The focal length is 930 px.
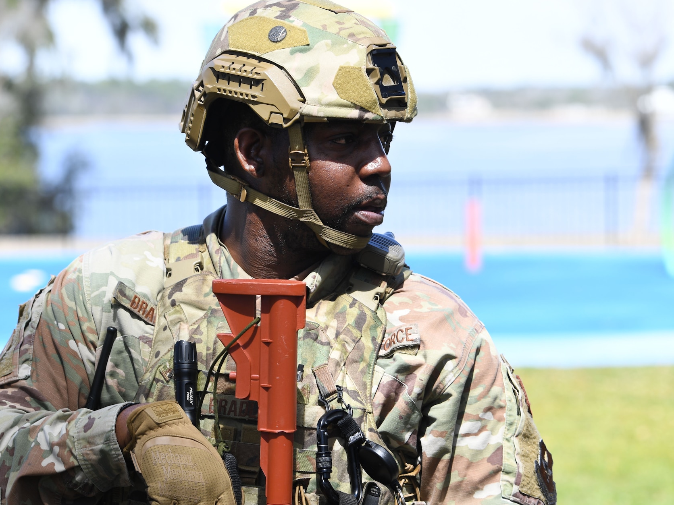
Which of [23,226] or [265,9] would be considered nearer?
[265,9]

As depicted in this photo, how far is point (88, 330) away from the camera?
2441 millimetres

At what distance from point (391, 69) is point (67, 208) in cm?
2041

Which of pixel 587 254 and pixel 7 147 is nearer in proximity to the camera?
pixel 587 254

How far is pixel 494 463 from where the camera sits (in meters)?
2.38

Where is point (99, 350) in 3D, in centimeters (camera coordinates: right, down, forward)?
(-62, 26, 242)

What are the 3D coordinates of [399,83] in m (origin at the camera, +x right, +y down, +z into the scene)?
(0.16, -0.45, 2.43)

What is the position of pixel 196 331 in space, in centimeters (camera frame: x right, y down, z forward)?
(-37, 21, 245)

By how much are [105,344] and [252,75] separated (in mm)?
800

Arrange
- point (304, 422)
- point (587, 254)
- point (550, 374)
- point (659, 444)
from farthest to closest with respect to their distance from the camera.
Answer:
point (587, 254), point (550, 374), point (659, 444), point (304, 422)

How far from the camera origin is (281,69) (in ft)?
7.85

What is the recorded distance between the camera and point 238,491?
7.42 feet

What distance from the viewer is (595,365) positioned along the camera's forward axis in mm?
9510

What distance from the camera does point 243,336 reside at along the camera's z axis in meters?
2.22

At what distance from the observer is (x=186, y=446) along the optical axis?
1.97 m

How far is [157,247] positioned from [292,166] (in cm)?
52

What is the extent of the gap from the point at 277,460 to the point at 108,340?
1.89 ft

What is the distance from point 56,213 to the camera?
21715 mm

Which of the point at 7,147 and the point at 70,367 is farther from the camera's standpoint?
the point at 7,147

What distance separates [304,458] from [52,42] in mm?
19616

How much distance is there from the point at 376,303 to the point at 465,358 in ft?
0.94

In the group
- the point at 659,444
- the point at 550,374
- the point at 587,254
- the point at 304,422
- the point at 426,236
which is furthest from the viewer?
the point at 426,236

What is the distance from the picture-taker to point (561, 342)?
10.3 metres
